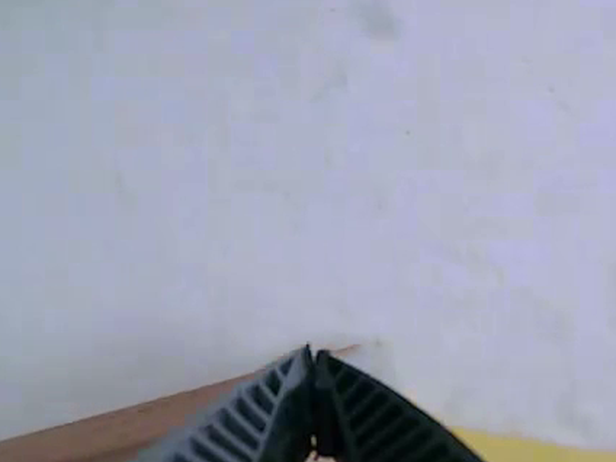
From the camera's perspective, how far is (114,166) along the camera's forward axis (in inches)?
8.19

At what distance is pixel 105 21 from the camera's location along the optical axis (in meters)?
0.223

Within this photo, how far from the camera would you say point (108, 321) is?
19.4 cm

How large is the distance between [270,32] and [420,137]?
0.061 m

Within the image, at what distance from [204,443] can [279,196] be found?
0.111m

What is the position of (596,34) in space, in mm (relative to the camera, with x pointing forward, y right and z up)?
(205, 91, 62)

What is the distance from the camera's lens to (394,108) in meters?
0.205

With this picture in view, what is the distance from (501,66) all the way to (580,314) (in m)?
0.081

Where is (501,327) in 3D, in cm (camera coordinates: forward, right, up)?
(18.4, 5.5, -2.8)

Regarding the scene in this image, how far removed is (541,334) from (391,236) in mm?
51

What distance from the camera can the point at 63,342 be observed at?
19.3 cm

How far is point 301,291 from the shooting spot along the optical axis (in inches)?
7.54

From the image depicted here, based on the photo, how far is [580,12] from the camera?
207mm

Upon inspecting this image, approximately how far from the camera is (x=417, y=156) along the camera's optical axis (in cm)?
20.0

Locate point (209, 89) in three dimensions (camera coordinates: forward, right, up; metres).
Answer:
(0.213, -0.031, 0.045)

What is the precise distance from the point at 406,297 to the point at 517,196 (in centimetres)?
4.5

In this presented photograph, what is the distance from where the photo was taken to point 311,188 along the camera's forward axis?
0.656 feet

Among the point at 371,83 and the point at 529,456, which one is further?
the point at 371,83

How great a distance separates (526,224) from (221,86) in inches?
4.11

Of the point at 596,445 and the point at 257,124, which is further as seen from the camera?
the point at 257,124
